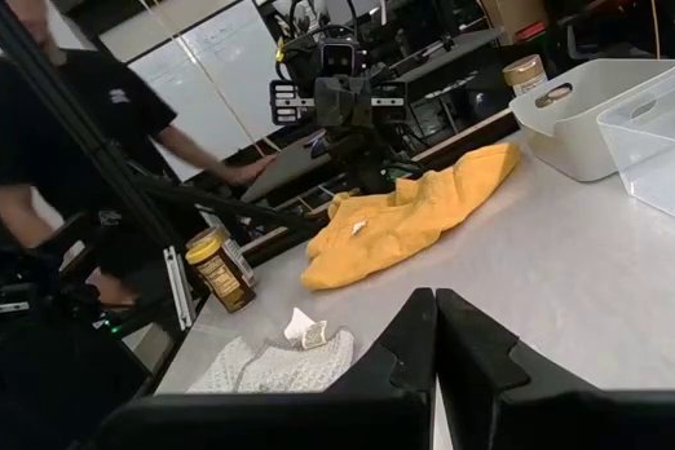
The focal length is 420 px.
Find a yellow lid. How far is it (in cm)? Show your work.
Pixel: (204, 250)
Opposite edges: (186, 258), (220, 241)
Span in the image = √((220 − 186)² + (258 − 241)²) = 38 px
Physical span ≈ 5.3 cm
Depth = focal length × physical span / span in the image = 420 × 5.3 / 38 = 58.6 cm
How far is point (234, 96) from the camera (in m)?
2.154
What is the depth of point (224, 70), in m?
2.103
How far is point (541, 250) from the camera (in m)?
0.411
